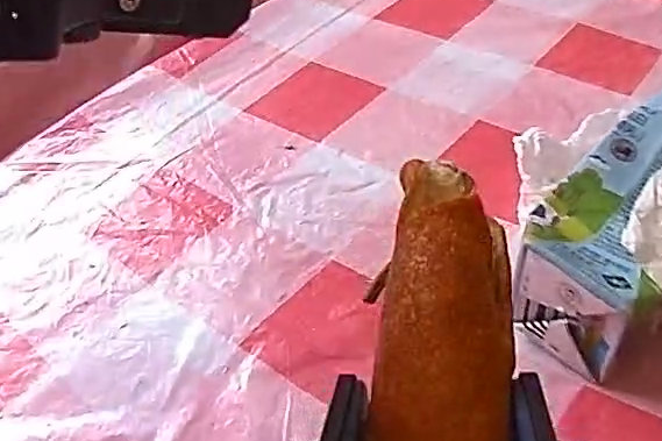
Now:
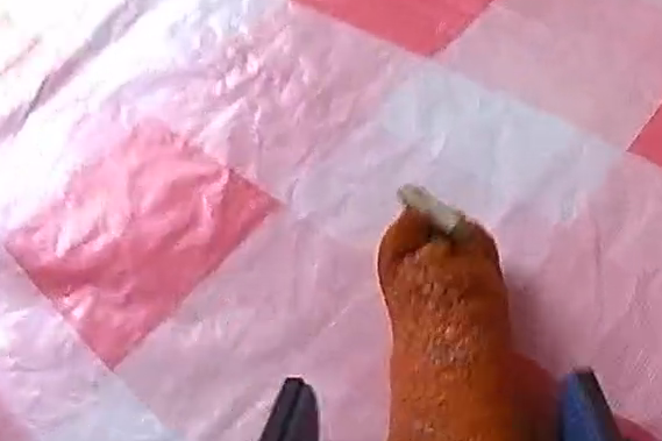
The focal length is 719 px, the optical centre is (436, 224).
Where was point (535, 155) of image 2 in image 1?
out of view
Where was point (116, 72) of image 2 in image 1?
out of view
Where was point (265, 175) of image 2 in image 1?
out of view
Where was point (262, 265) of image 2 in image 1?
out of view
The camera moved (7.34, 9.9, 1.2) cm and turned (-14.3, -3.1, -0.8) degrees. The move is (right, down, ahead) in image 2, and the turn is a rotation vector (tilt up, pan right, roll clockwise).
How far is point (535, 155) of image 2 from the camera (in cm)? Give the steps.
Match in image 1: out of view, so can't triangulate
Estimated depth ~ 16.0 cm
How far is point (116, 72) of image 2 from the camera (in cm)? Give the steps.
Match in image 1: out of view, so can't triangulate
Estimated depth ~ 19.4 cm
